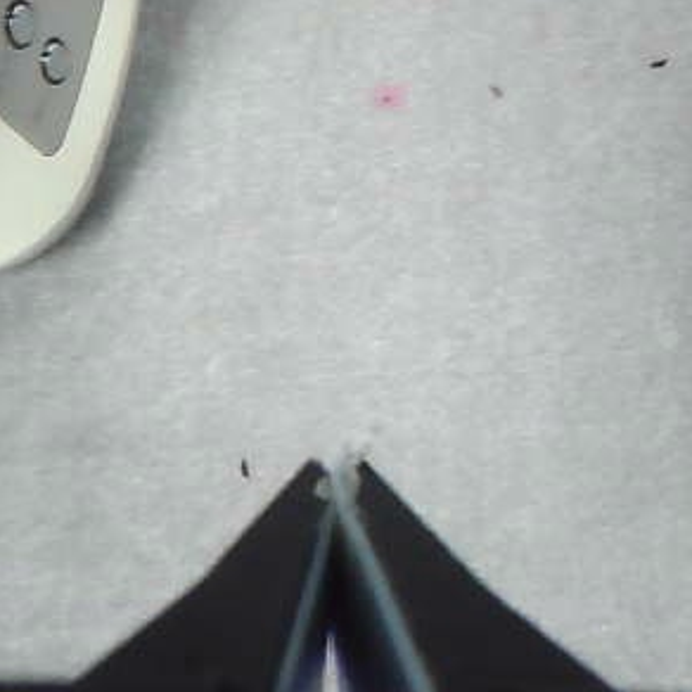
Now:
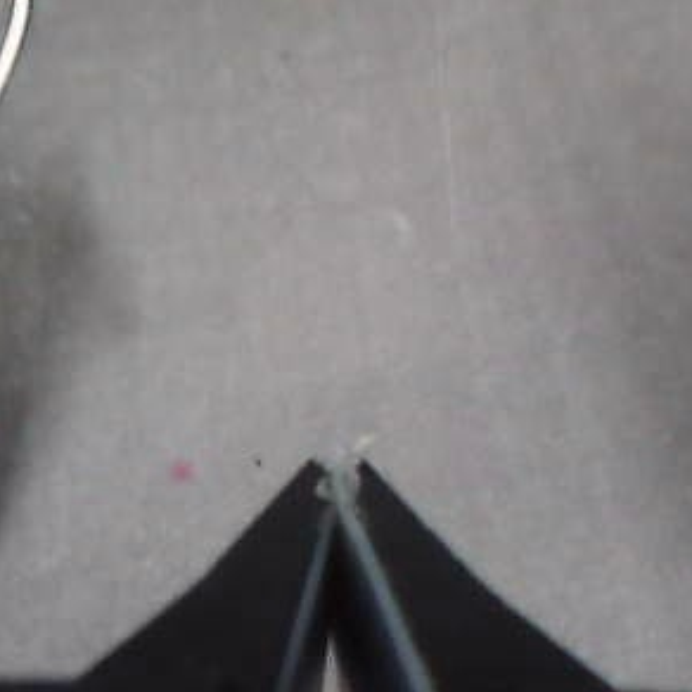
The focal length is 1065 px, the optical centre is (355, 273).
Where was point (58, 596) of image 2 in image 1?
[216, 240]
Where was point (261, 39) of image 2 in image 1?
out of view
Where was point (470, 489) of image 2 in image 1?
out of view
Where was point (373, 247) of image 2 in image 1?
out of view
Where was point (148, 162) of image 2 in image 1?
out of view
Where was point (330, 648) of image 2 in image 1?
on the gripper
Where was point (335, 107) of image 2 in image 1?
out of view
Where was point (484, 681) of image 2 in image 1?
on the gripper
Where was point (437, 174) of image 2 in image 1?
out of view
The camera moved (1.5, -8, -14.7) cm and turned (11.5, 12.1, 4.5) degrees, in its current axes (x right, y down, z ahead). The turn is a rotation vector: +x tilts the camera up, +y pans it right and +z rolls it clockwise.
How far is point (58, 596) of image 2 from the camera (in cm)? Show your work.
Match in image 1: (216, 240)
Lens distortion: small
Without the rotation = (216, 240) rotated by (-11.5, -12.1, -4.5) degrees = (-21, 481)
Parallax in y = 481 − 596 = -115 px
Pixels from centre = 481 − 273 = 208 px
Depth = (focal length × move down − pixels from centre × move ahead) ÷ parallax = (1065 × (-8) − 208 × (-14.7)) ÷ (-115) = (-8520 − (-3057.6)) ÷ (-115) = -5462.4 ÷ (-115) = 47.5 cm
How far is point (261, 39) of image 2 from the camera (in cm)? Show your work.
Match in image 1: out of view, so can't triangulate
Depth ≈ 63.6 cm
